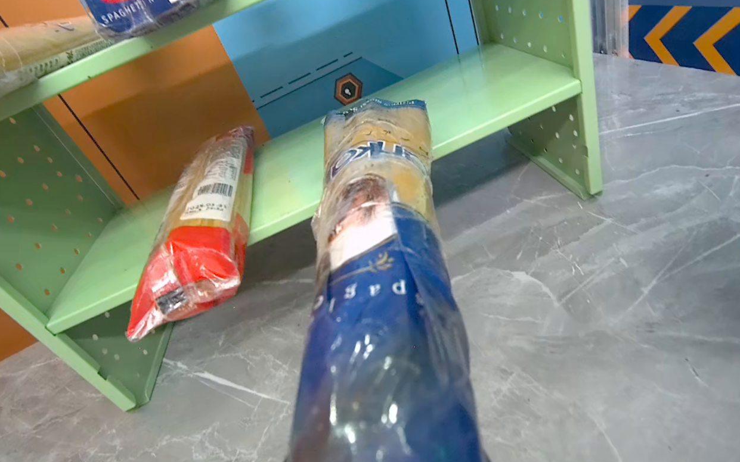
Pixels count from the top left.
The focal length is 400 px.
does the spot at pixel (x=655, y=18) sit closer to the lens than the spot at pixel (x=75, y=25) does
No
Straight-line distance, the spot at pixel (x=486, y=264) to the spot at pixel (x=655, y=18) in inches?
20.5 in
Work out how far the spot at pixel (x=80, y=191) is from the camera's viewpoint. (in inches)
18.0 in
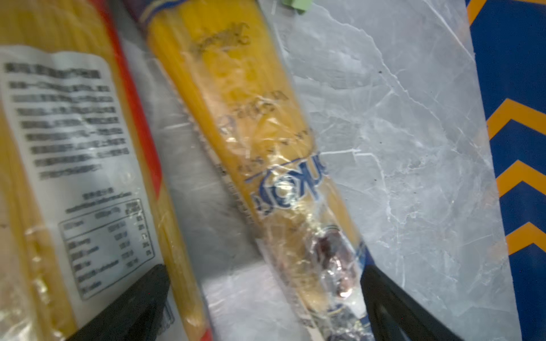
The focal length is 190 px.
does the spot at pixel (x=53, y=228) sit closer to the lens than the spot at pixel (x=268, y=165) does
Yes
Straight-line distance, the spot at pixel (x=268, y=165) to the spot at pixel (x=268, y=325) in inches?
4.2 in
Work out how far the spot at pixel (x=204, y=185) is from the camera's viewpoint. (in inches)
4.8 in
